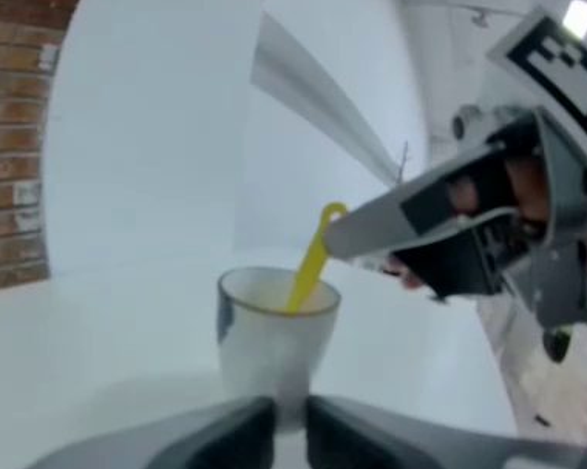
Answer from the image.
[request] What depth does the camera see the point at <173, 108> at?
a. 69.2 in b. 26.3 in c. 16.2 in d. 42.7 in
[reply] c
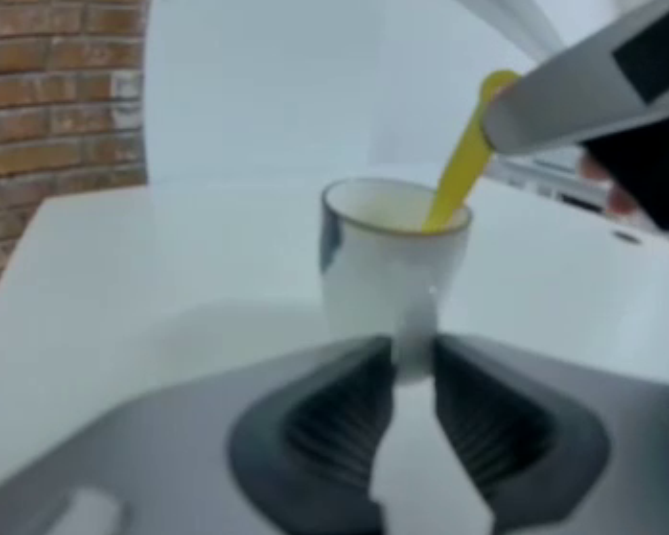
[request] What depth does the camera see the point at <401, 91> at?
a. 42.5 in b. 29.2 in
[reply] b
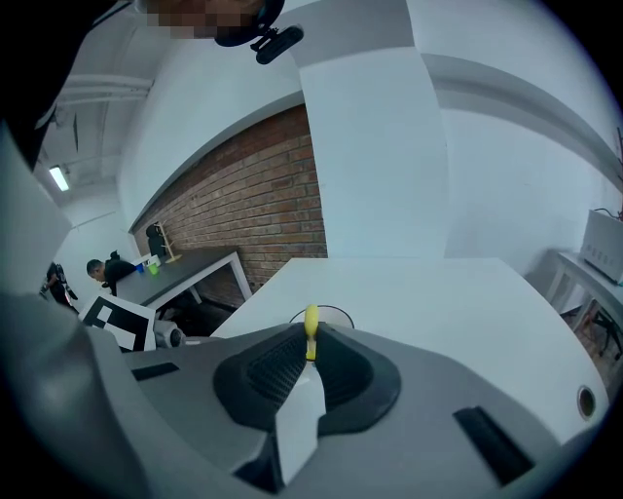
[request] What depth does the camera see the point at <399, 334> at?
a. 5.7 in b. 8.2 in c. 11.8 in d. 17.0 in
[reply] b
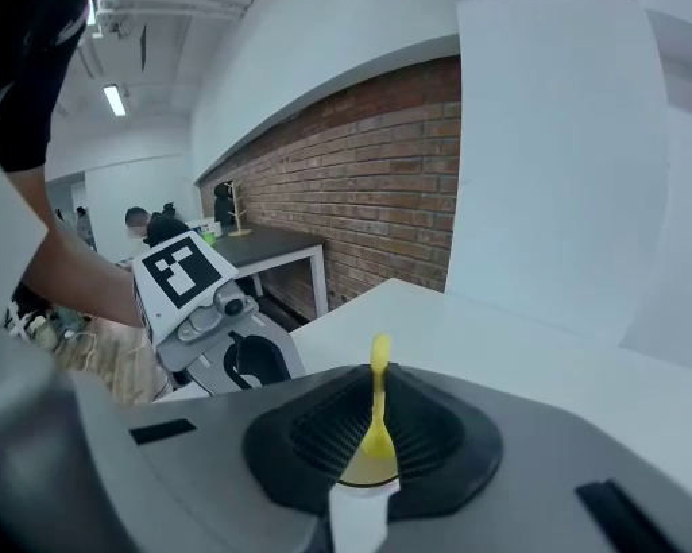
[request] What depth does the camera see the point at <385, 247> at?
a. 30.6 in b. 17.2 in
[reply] a
